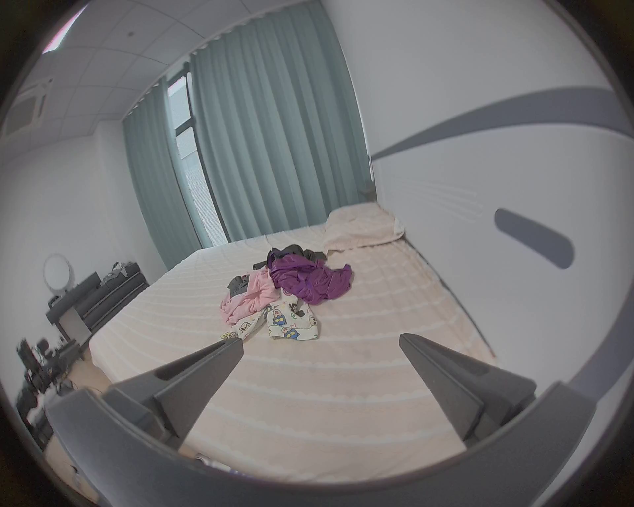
Between the spot at pixel (359, 211) and the spot at pixel (170, 250), the object deeper in the scene is the spot at pixel (170, 250).
The depth of the spot at pixel (364, 308) is 48.6 centimeters.
Between the spot at pixel (230, 203) and the spot at pixel (431, 178), the one more in the foreground is the spot at pixel (431, 178).
The depth of the spot at pixel (345, 223) is 91.4 centimeters.
The z-distance from the camera to the spot at pixel (277, 130) is 140.0 centimeters.
Going straight from the spot at pixel (364, 308) to the spot at pixel (359, 211) covers 82.6 centimeters.
